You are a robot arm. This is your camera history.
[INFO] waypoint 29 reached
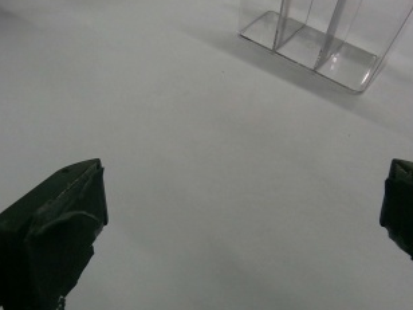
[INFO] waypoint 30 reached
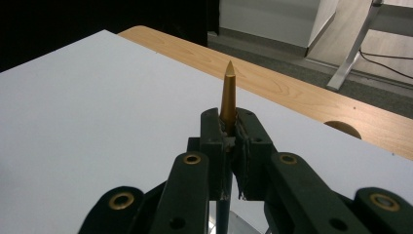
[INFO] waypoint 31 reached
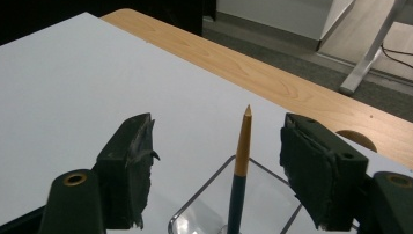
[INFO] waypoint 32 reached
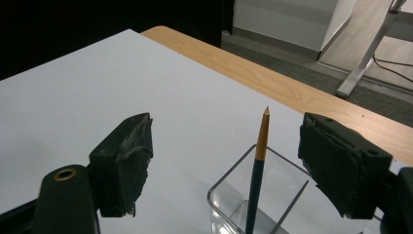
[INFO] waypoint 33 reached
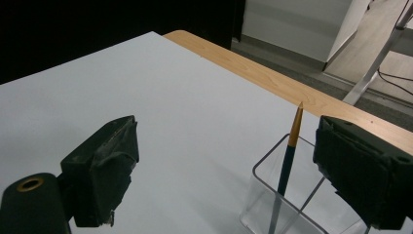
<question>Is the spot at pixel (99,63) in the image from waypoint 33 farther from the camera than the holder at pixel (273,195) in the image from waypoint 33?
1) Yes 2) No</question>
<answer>1</answer>
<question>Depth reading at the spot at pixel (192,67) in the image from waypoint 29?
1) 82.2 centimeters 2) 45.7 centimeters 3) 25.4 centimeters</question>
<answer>3</answer>
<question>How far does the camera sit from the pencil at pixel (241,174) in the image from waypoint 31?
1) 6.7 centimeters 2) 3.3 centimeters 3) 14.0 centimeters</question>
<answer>3</answer>
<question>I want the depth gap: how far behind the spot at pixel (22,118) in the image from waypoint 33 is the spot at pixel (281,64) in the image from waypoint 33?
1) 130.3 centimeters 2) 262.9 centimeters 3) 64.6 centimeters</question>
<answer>1</answer>
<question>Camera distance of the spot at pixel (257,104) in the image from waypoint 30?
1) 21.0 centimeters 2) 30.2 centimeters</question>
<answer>2</answer>
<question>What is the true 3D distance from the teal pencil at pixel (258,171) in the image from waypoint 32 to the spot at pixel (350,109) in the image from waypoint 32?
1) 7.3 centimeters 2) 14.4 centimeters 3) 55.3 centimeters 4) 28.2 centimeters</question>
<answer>4</answer>
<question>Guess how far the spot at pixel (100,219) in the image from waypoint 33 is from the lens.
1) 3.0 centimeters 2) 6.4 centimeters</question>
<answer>2</answer>
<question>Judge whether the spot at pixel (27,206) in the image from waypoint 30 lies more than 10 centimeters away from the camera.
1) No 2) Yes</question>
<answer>2</answer>
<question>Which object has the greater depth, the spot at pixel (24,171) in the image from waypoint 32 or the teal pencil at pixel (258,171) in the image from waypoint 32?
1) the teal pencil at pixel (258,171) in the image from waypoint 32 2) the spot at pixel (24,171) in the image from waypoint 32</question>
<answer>2</answer>
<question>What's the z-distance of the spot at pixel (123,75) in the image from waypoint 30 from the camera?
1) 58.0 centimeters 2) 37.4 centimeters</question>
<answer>2</answer>
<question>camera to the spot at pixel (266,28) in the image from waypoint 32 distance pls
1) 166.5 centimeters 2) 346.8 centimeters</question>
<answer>1</answer>
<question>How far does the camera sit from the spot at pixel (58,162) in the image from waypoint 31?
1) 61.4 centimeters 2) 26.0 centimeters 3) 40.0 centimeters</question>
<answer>2</answer>
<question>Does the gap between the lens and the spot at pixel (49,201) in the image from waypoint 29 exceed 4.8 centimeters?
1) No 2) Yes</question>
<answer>2</answer>
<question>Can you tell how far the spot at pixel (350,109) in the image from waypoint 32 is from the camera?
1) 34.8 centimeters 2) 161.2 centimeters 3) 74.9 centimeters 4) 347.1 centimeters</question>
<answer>1</answer>
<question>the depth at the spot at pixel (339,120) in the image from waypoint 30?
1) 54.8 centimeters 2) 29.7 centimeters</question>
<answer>2</answer>
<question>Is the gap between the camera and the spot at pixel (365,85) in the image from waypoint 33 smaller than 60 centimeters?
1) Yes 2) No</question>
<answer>2</answer>
